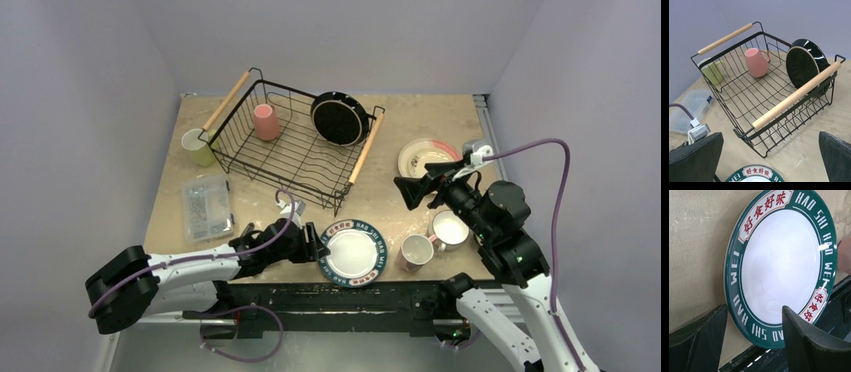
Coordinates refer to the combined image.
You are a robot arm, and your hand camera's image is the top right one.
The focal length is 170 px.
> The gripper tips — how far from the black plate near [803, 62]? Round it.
40cm, roughly.
